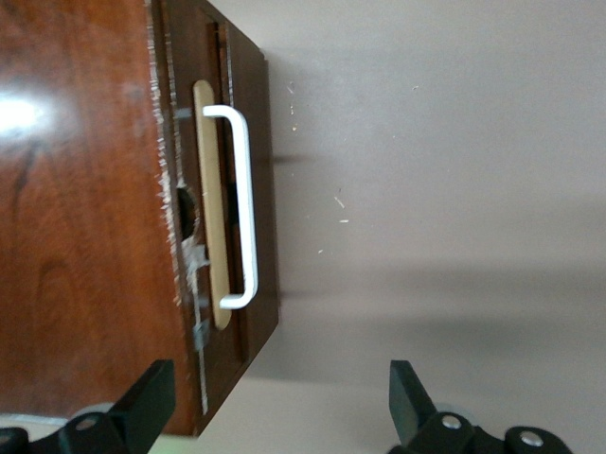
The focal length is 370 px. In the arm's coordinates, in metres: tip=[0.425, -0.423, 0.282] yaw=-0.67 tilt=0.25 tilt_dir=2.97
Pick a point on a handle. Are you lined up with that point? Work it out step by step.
Handle: pixel (241, 203)
Where the gripper would land: (349, 234)
Gap right in the image ≈ -0.070 m
Gap up in the image ≈ 0.057 m
Image right, in the arm's axes = (cos(yaw), sin(yaw)) = (cos(-0.67), sin(-0.67)) = (0.784, -0.621)
Image up, in the arm's axes = (-sin(yaw), cos(yaw)) = (0.621, 0.784)
Move = gap right * image right + gap up * image up = -0.070 * (0.784, -0.621) + 0.057 * (0.621, 0.784) = (-0.019, 0.088) m
New position = tip + move = (0.425, -0.423) + (-0.019, 0.088) = (0.406, -0.335) m
Length of the move = sqrt((-0.019)^2 + 0.088^2) = 0.090 m
Lined up (within 0.02 m)? 0.090 >= 0.02, so no
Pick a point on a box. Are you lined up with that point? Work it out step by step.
Box: pixel (76, 237)
Where the gripper would land: (349, 234)
Gap right in the image ≈ -0.181 m
Gap up in the image ≈ 0.037 m
Image right, in the arm's axes = (cos(yaw), sin(yaw)) = (cos(-0.67), sin(-0.67)) = (0.784, -0.621)
Image up, in the arm's axes = (-sin(yaw), cos(yaw)) = (0.621, 0.784)
Move = gap right * image right + gap up * image up = -0.181 * (0.784, -0.621) + 0.037 * (0.621, 0.784) = (-0.119, 0.141) m
New position = tip + move = (0.425, -0.423) + (-0.119, 0.141) = (0.306, -0.282) m
Length of the move = sqrt((-0.119)^2 + 0.141^2) = 0.185 m
Lined up (within 0.02 m)? 0.185 >= 0.02, so no
